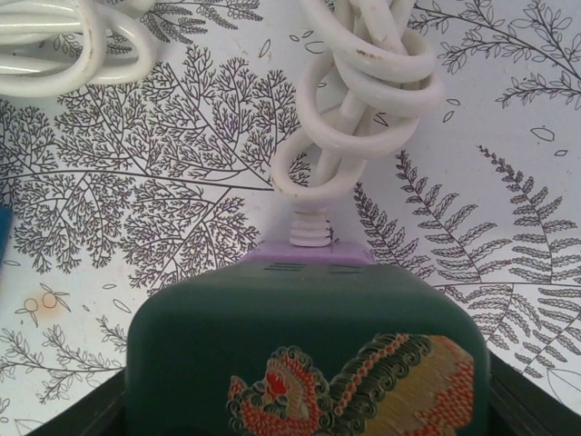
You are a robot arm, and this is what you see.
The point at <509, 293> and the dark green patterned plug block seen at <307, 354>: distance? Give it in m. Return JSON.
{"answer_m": 0.113}

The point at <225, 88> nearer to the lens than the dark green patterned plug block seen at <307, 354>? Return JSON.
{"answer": false}

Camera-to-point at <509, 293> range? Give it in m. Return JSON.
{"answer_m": 0.140}

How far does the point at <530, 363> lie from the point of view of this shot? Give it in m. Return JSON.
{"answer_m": 0.140}

